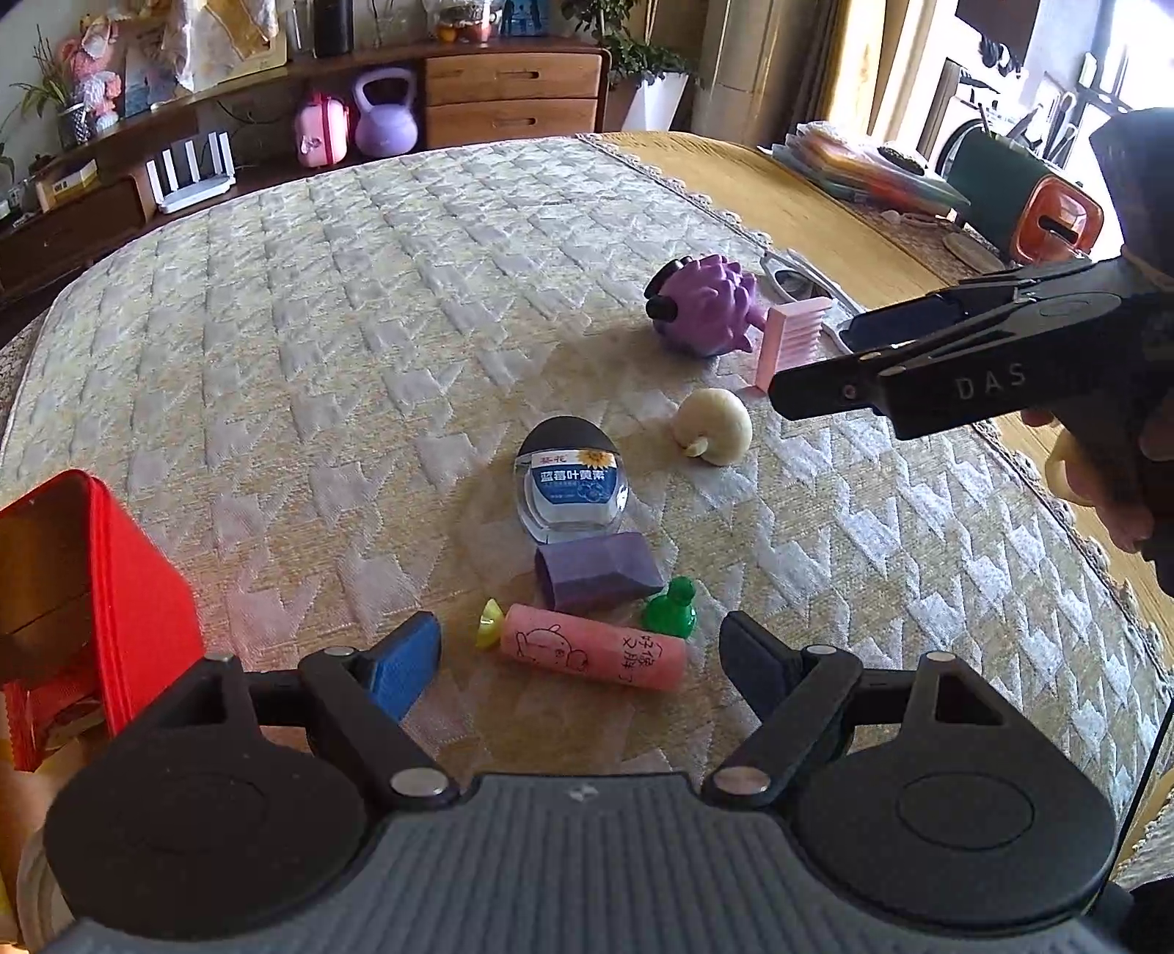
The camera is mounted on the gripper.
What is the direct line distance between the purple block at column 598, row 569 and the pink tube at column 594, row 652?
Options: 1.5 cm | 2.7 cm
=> 2.7 cm
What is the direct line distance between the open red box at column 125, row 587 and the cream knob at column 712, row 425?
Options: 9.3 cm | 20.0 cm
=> 20.0 cm
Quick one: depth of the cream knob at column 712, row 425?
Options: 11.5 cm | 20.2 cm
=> 20.2 cm
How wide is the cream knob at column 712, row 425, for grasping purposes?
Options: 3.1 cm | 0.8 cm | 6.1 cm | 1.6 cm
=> 3.1 cm
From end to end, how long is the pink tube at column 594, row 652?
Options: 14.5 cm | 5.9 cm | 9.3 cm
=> 5.9 cm
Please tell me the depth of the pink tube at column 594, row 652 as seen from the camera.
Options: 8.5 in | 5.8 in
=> 5.8 in
